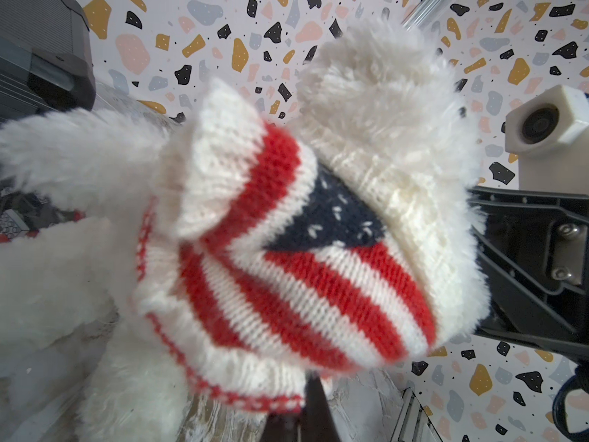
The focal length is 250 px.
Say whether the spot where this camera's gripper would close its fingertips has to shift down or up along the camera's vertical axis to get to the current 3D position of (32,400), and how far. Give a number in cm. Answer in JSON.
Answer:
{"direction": "down", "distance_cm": 5.8}

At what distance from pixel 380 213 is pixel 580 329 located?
0.346 feet

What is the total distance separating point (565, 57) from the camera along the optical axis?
0.594 m

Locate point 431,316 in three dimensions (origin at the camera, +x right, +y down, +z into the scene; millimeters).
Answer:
(48, 32, 85)

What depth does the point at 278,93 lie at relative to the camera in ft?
2.261

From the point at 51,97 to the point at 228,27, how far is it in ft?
1.293

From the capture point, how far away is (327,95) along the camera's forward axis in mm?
93

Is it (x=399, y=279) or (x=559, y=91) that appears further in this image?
(x=559, y=91)

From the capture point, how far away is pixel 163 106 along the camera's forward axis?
0.568 meters

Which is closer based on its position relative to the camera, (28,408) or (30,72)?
(28,408)

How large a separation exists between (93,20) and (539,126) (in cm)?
60.5

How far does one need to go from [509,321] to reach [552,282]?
0.027 metres

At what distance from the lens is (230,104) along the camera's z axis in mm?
55

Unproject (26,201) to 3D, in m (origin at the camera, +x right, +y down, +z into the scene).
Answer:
(-0.217, -0.015, 0.205)

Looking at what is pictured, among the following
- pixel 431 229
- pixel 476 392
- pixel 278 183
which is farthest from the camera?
pixel 476 392

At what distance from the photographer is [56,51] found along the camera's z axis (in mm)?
252

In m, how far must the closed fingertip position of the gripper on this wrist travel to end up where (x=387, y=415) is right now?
0.513

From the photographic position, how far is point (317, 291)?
0.220ft

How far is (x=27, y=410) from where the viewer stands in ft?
0.528

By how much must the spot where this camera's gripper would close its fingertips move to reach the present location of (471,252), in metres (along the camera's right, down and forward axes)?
(0.071, -0.043, 0.007)

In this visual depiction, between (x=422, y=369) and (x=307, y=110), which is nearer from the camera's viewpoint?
(x=307, y=110)

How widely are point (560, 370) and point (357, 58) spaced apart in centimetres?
75.4

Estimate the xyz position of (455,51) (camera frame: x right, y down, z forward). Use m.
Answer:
(0.445, -0.435, 0.696)

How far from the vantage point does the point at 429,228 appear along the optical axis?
0.081 metres

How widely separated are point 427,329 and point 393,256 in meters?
0.030

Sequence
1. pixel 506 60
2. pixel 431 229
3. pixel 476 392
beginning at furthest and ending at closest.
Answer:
pixel 506 60 > pixel 476 392 > pixel 431 229

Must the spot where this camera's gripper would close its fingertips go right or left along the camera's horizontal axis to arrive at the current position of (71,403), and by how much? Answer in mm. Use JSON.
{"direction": "left", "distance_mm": 163}
